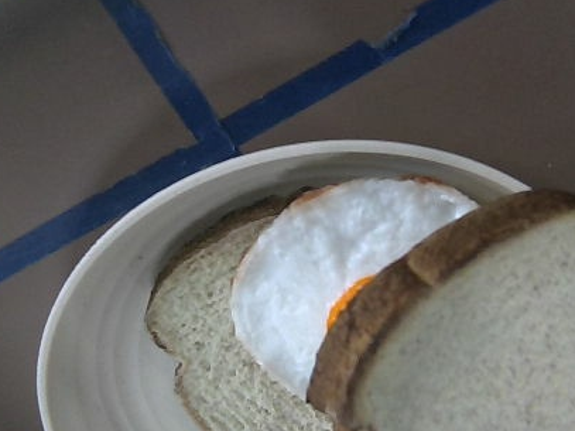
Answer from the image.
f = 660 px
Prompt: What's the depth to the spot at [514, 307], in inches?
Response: 6.1

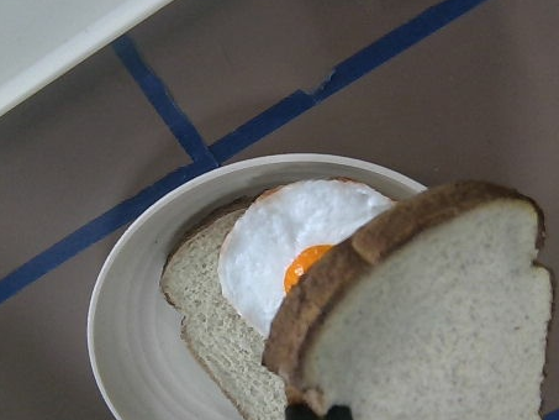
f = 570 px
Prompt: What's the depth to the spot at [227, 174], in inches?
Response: 9.4

